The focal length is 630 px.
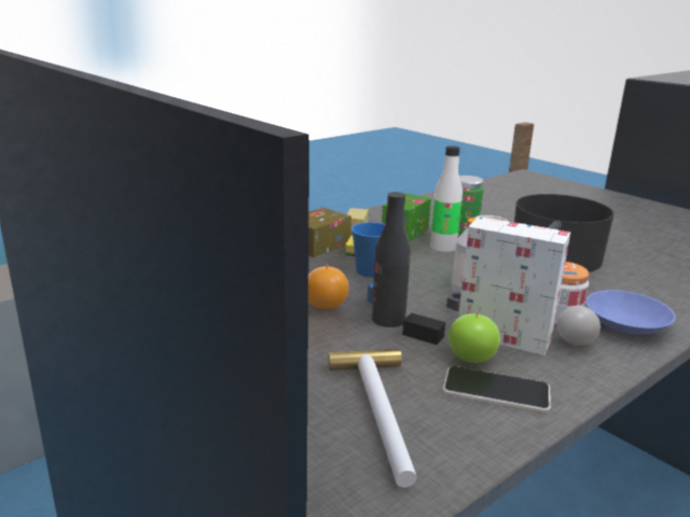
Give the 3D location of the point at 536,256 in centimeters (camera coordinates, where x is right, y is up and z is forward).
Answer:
(29.2, 0.2, 97.0)

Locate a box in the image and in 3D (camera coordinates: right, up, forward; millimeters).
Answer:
[328, 231], at (-37, 61, 1384)

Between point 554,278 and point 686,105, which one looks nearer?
point 554,278

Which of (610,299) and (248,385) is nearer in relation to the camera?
(248,385)

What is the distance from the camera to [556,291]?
98.5cm

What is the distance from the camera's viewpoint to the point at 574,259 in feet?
4.311

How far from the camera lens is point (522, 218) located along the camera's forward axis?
135.1 cm

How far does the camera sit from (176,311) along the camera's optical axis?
0.570 meters

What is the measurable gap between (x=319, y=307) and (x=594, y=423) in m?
0.481

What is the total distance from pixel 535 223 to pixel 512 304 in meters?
0.363

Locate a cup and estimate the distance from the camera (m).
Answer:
(366,246), 1.247 m

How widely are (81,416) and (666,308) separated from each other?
1.000m

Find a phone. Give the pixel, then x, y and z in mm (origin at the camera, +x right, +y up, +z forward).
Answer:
(497, 389), at (220, -189, 914)

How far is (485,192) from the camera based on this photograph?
1870 mm

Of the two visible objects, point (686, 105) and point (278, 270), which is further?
point (686, 105)

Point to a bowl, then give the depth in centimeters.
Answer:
(630, 311), 116.0 centimeters

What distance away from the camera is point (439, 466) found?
77.1cm

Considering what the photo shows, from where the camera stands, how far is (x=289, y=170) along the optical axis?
38.8 centimetres

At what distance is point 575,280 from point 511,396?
285 mm

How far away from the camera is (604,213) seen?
139.5 cm

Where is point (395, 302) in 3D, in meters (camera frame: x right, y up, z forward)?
(0.085, -0.074, 1.072)
